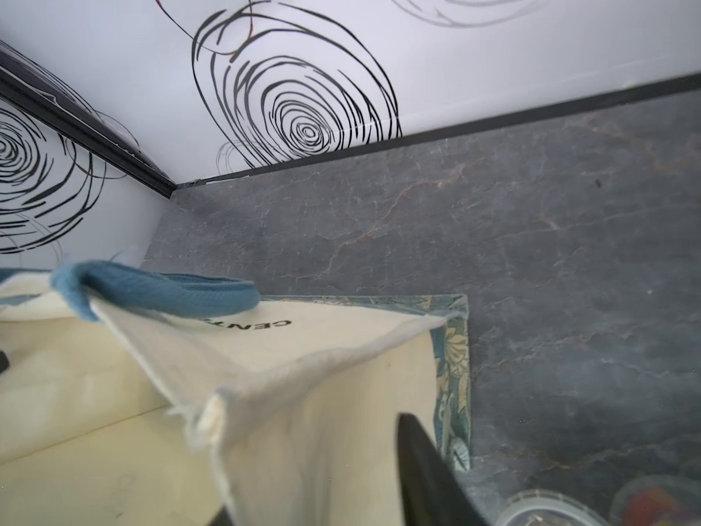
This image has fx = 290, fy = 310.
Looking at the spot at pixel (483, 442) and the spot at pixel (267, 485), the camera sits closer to the spot at pixel (267, 485).
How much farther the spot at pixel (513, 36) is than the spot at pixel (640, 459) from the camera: four inches.
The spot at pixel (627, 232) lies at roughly nine inches from the camera.
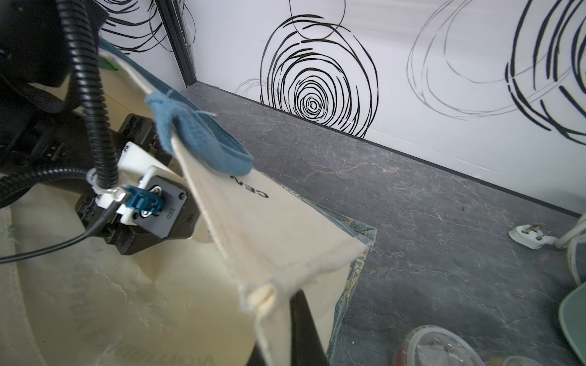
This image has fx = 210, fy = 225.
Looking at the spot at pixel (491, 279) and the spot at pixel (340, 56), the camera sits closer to the spot at pixel (491, 279).
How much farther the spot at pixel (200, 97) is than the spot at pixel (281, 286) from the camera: twenty inches.
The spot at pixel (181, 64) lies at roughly twenty-five inches from the camera.
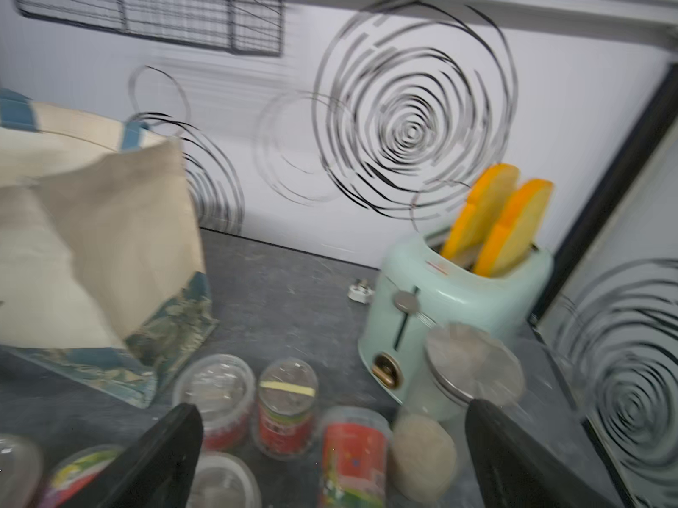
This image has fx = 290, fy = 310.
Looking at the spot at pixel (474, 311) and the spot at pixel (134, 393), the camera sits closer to the spot at pixel (474, 311).
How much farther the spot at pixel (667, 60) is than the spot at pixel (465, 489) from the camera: four inches.
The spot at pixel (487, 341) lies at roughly nine inches from the camera.
